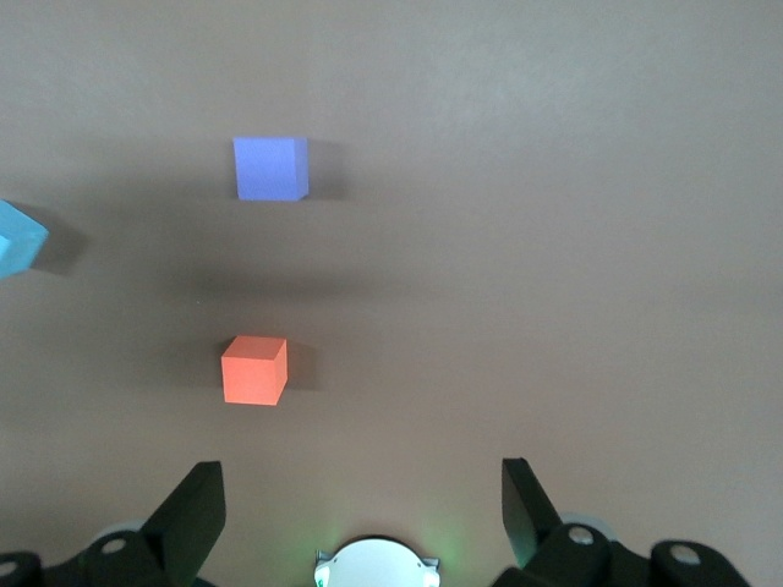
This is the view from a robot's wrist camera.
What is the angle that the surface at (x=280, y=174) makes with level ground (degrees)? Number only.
1

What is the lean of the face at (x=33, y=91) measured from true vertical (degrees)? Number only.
90

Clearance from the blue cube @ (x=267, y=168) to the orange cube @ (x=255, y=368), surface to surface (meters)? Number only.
0.18

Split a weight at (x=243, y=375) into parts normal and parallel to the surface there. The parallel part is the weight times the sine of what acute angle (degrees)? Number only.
2

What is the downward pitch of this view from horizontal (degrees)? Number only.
70

